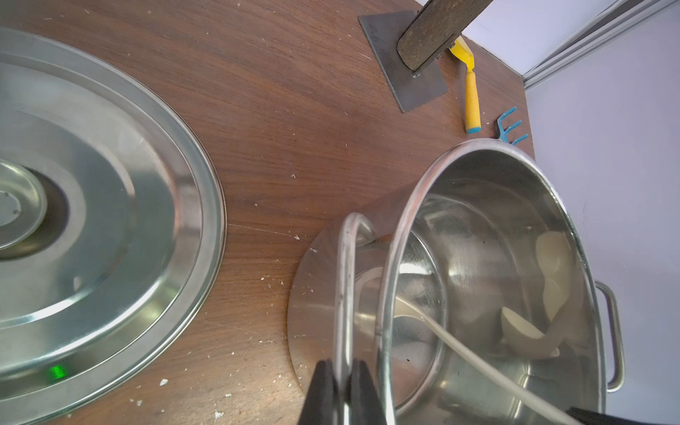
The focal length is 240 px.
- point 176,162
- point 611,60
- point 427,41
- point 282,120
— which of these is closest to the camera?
point 176,162

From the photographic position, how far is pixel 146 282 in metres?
0.197

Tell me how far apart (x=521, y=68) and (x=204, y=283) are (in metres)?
0.923

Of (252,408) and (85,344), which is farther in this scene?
(252,408)

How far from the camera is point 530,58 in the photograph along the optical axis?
0.656 meters

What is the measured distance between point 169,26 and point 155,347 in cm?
29.3

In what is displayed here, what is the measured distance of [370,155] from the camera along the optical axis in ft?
1.156

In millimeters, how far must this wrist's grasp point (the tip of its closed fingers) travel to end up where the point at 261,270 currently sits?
174

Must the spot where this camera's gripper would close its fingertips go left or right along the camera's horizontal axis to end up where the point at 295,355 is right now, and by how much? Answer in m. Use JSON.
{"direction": "left", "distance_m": 0.046}

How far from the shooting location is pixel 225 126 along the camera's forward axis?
253mm

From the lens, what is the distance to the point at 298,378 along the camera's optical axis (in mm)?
247

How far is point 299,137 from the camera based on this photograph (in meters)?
0.296

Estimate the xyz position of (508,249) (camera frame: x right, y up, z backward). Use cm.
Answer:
(19.4, -2.8, -27.4)

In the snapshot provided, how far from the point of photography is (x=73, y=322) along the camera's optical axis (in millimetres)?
173

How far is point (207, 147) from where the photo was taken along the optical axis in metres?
0.240

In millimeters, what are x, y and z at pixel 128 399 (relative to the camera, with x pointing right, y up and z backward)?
(-165, -127, -183)

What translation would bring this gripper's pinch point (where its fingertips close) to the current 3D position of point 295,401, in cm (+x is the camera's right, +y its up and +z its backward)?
(-4.6, -12.0, -14.7)

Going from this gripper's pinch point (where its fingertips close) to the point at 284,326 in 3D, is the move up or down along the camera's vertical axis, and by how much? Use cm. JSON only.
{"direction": "down", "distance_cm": 5.2}

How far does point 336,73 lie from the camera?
349 mm

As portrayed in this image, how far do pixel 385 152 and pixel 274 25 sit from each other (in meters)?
0.218

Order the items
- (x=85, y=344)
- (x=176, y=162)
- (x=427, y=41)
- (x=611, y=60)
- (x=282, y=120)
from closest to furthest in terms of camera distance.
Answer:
(x=85, y=344)
(x=176, y=162)
(x=282, y=120)
(x=427, y=41)
(x=611, y=60)

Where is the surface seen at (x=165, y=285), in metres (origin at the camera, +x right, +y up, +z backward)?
(-0.150, -0.050, -0.204)

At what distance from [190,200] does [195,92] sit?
11.1 cm

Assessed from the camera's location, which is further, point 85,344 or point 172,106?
point 172,106

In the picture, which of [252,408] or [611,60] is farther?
[611,60]

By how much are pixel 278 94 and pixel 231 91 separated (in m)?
0.055

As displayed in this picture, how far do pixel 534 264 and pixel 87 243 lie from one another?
1.355 ft
